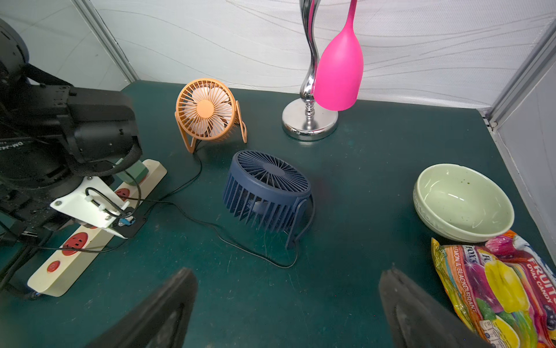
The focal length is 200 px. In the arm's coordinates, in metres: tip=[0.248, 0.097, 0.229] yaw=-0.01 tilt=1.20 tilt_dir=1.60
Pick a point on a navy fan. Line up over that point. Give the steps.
Navy fan: pixel (268, 187)
Where the gripper would land: (298, 331)
Gap right in the image ≈ -0.030 m
Gap up in the image ≈ 0.125 m
Image right, in the arm's axes = (cos(yaw), sin(yaw)) = (cos(-0.01), sin(-0.01)) = (1.000, -0.010)
Image up, in the arm's axes = (-sin(yaw), cos(yaw)) = (0.010, 1.000)
Move = gap right × image right + gap up × image up = -0.030 × (1.000, -0.010) + 0.125 × (0.010, 1.000) = (-0.029, 0.125) m
Goal = tip + move = (0.248, 0.097) + (-0.029, 0.125) = (0.219, 0.222) m
Distance to move = √((-0.029)² + 0.125²) = 0.128 m
Lined up before the move (within 0.02 m)? 0.128 ≥ 0.02, so no
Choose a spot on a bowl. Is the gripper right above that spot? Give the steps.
Bowl: pixel (464, 201)
Where the gripper would land: (298, 331)
Gap right in the image ≈ 0.278 m
Gap up in the image ≈ 0.158 m
Image right, in the arm's axes = (cos(yaw), sin(yaw)) = (cos(-0.01), sin(-0.01)) = (1.000, -0.010)
Image up, in the arm's axes = (-sin(yaw), cos(yaw)) = (0.010, 1.000)
Move = gap right × image right + gap up × image up = 0.278 × (1.000, -0.010) + 0.158 × (0.010, 1.000) = (0.280, 0.155) m
Goal = tip + move = (0.248, 0.097) + (0.280, 0.155) = (0.528, 0.252) m
Distance to move = √(0.280² + 0.155²) = 0.320 m
Lined up (within 0.02 m)? 0.320 ≥ 0.02, so no
